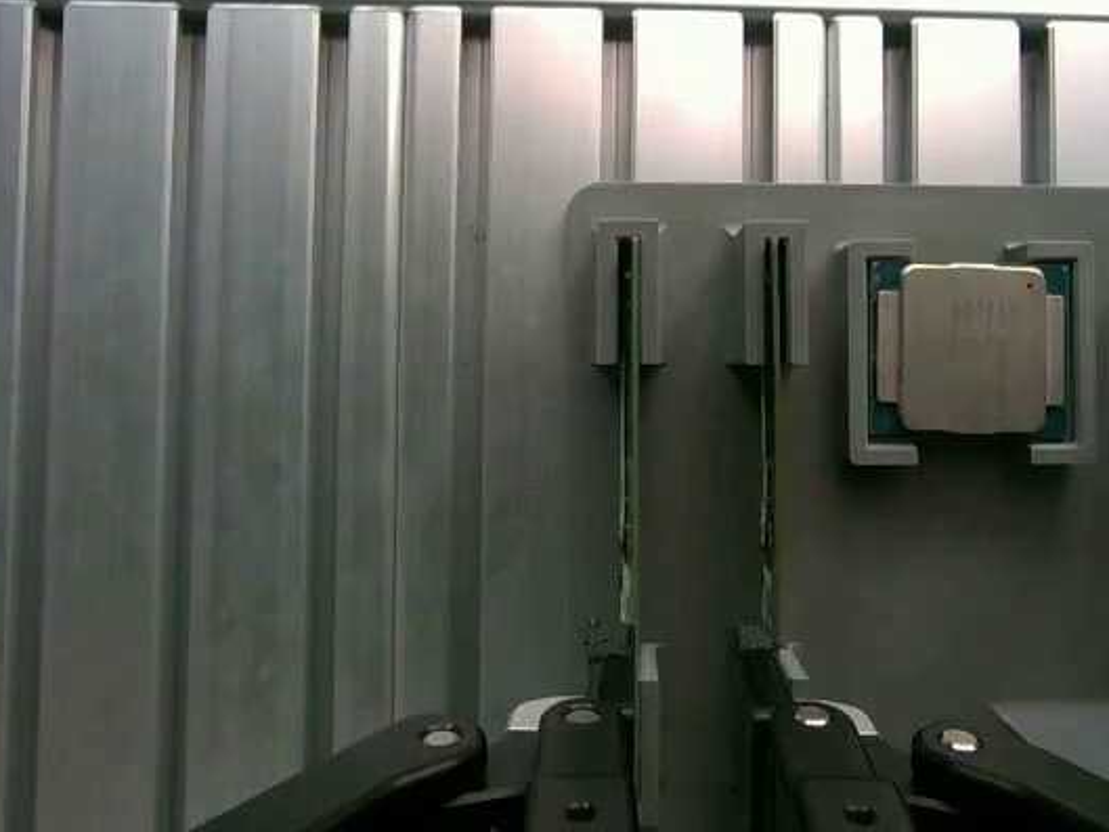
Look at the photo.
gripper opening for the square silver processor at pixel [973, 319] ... 0.038 m
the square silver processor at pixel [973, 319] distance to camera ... 0.209 m
